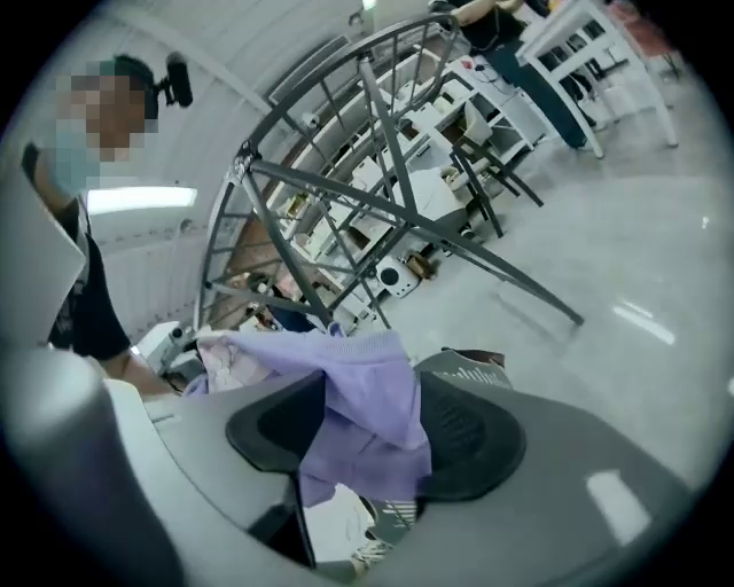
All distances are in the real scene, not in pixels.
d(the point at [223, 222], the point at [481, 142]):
3.6 m
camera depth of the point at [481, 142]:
0.7 m
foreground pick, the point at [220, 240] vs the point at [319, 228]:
the point at [319, 228]
